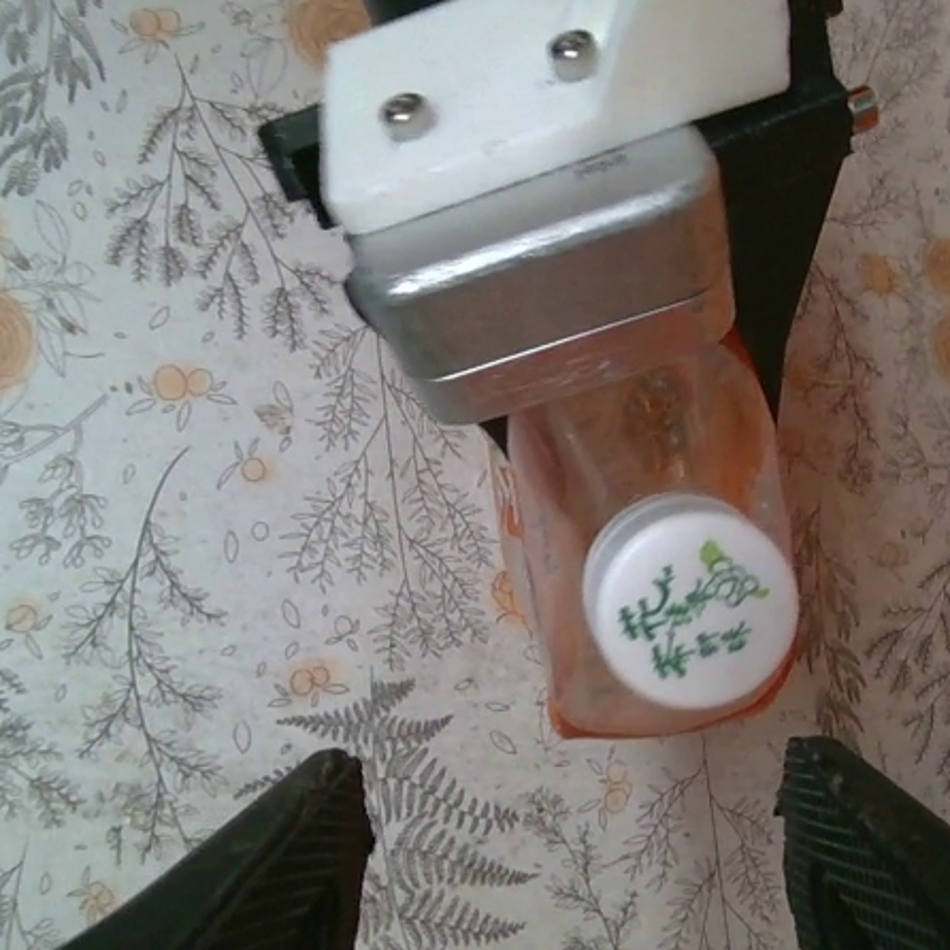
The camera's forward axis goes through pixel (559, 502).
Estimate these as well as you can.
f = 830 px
<question>Estimate where the bottle is relative to the camera in 3D, returning x, y, z in cm with axes x right, y forward, z up.</question>
<answer>(1.2, 11.9, -0.2)</answer>
